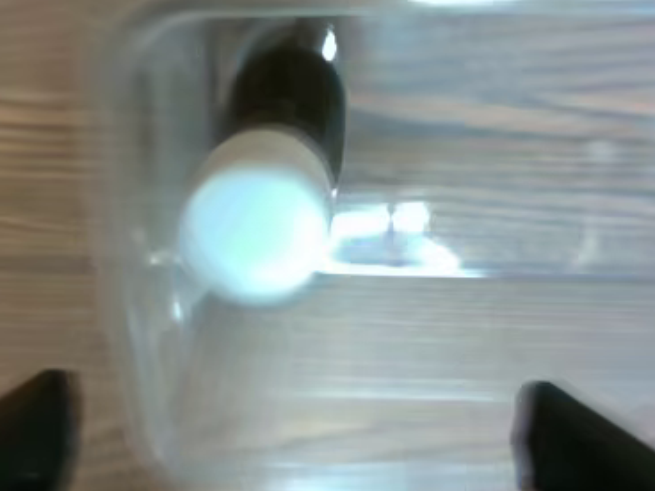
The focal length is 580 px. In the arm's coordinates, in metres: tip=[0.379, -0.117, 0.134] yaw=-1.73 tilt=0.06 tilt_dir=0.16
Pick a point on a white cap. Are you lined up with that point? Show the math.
White cap: at (260, 203)
Going straight down, the gripper lands at: (297, 252)
Gap right in the image: about -0.009 m
Gap up in the image: about 0.012 m
Image right, in the arm's axes = (cos(yaw), sin(yaw)) = (cos(-1.73), sin(-1.73)) = (-0.159, -0.987)
Image up, in the arm's axes = (-sin(yaw), cos(yaw)) = (0.987, -0.159)
Move = gap right * image right + gap up * image up = -0.009 * (-0.159, -0.987) + 0.012 * (0.987, -0.159) = (0.013, 0.007) m
New position = tip + move = (0.379, -0.117) + (0.013, 0.007) = (0.392, -0.110) m
Distance to move = sqrt(0.013^2 + 0.007^2) = 0.015 m
Lined up (within 0.02 m)? 0.015 < 0.02, so yes
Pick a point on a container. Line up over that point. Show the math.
Container: at (597, 232)
Going straight down, the gripper lands at: (297, 252)
Gap right in the image: about 0.123 m
Gap up in the image: about -0.036 m (as if seen from straight overhead; perspective puts the point's pixel above the landing spot)
Image right, in the arm's axes = (cos(yaw), sin(yaw)) = (cos(-1.73), sin(-1.73)) = (-0.159, -0.987)
Image up, in the arm's axes = (-sin(yaw), cos(yaw)) = (0.987, -0.159)
Move = gap right * image right + gap up * image up = 0.123 * (-0.159, -0.987) + (-0.036) * (0.987, -0.159) = (-0.055, -0.116) m
New position = tip + move = (0.379, -0.117) + (-0.055, -0.116) = (0.324, -0.233) m
Distance to move = sqrt((-0.055)^2 + (-0.116)^2) = 0.128 m
Lined up before moving (within 0.02 m)? 0.128 >= 0.02, so no
